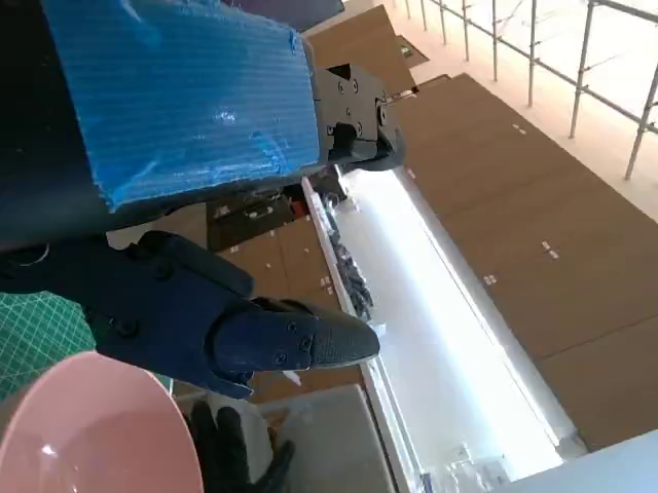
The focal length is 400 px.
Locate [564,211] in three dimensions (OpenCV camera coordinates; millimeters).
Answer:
(1293, -208, 2183)

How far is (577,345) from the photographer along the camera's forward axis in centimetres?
173.6

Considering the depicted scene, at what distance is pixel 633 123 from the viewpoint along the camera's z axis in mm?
2715

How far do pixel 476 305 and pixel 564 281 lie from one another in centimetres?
42.6

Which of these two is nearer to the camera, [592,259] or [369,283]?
[592,259]

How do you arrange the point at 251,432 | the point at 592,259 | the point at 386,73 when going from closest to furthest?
the point at 251,432
the point at 592,259
the point at 386,73

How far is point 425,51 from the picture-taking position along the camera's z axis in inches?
159.48

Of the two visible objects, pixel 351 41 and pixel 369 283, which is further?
pixel 351 41

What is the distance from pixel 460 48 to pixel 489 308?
116.15 inches

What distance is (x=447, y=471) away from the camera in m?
1.789

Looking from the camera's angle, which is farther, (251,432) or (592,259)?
(592,259)

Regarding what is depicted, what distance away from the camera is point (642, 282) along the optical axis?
71.33 inches

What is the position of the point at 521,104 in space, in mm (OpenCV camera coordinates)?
(1534, -1147, 3164)

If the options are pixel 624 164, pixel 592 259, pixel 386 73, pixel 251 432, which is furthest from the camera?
pixel 386 73

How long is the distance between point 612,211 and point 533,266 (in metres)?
0.533

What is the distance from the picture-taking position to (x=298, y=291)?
2.484 meters

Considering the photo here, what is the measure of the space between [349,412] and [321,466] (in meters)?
0.214

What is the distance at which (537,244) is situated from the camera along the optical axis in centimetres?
210.8

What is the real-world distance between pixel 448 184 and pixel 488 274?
0.742 m

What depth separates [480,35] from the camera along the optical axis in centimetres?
380.9

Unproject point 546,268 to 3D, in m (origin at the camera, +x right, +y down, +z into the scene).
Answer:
(1.096, 0.098, 2.008)

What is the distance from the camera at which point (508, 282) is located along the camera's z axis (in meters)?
2.032

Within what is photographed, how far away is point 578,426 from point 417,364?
0.791 m
